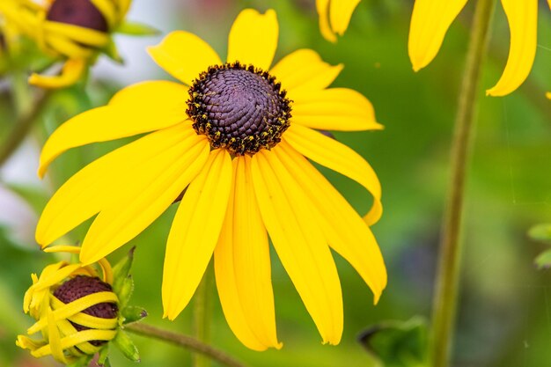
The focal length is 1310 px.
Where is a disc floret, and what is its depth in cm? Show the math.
Position in the image: (238, 108)
Opposite edges: (189, 90), (288, 126)
Apparent span = √((288 - 189)² + (126 - 90)²) = 105 px
Physical span ≈ 1.8 cm
Distance = focal length · physical span / apparent span = 1310 · 1.8 / 105 = 22.5 cm
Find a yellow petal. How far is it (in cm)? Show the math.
Position in the image: (299, 244)
Opposite edges: (260, 150), (338, 342)
Apparent span = √((338 - 260)² + (342 - 150)²) = 207 px
Physical span ≈ 3.5 cm
Distance = focal length · physical span / apparent span = 1310 · 3.5 / 207 = 22.1 cm
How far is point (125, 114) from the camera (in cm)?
23.1
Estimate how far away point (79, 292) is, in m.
0.217
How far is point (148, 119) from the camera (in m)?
0.230
